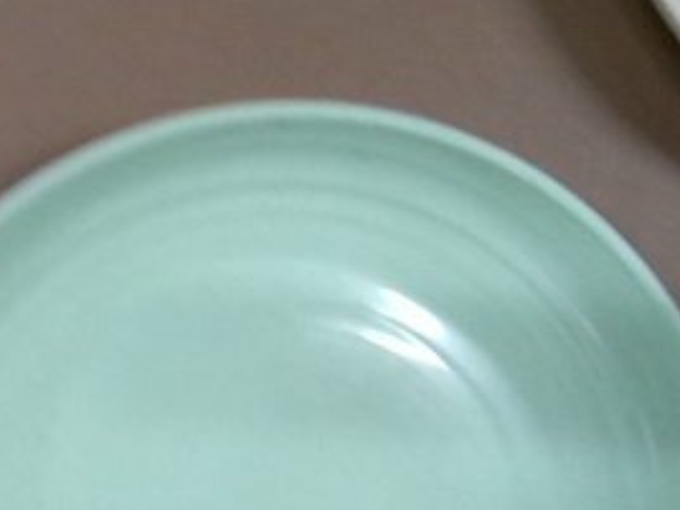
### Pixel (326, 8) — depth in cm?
22.9 cm

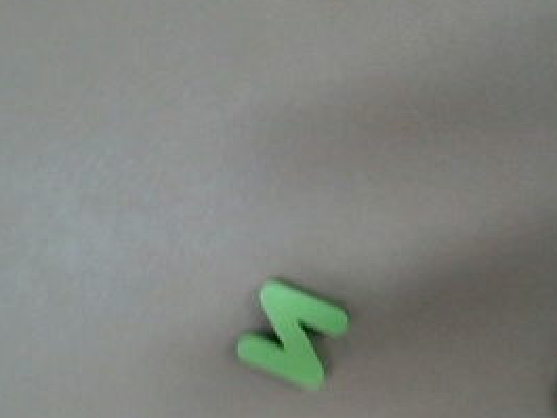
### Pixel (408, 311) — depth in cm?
30.0 cm

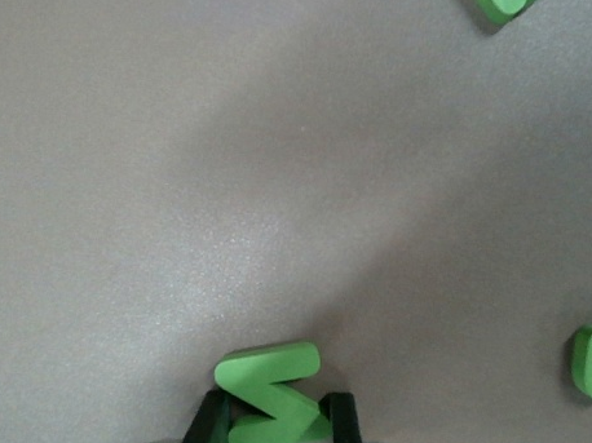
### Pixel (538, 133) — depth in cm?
14.6 cm

